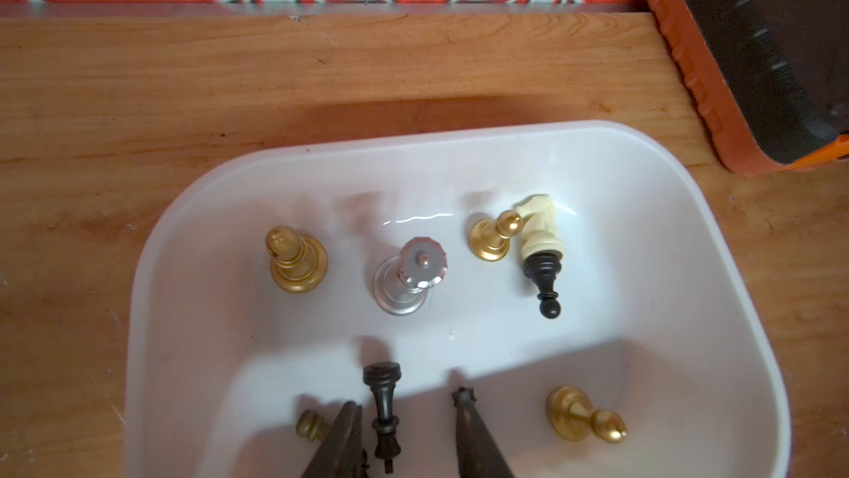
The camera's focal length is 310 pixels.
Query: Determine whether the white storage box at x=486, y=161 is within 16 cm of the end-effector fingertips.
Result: yes
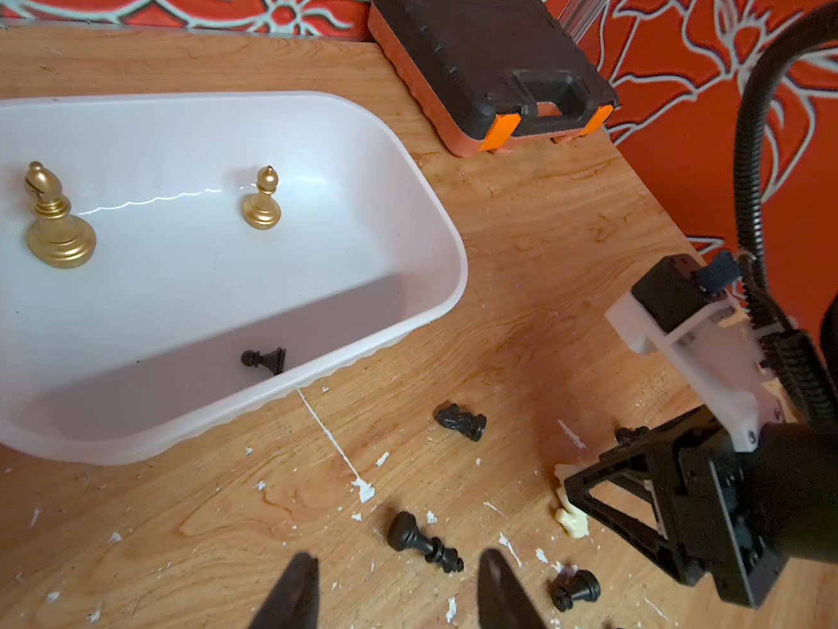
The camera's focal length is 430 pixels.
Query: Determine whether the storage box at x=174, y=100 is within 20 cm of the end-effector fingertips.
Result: no
